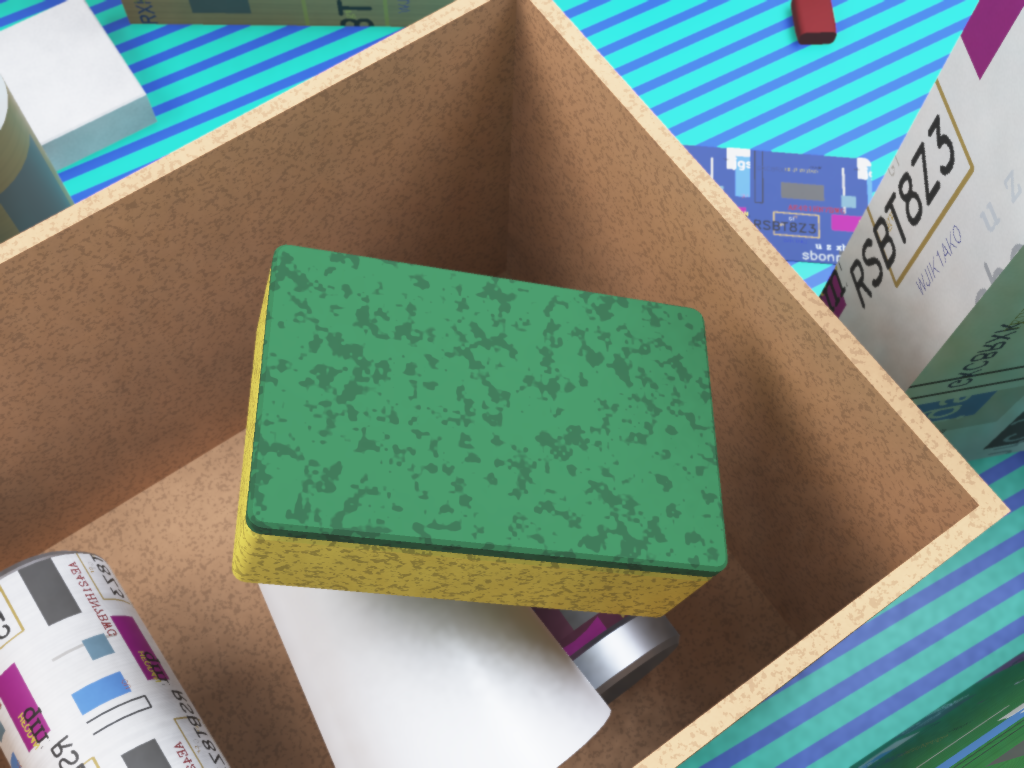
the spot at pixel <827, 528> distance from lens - 0.369 m
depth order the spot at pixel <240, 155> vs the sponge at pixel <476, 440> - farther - the spot at pixel <240, 155>
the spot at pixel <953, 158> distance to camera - 0.327 m
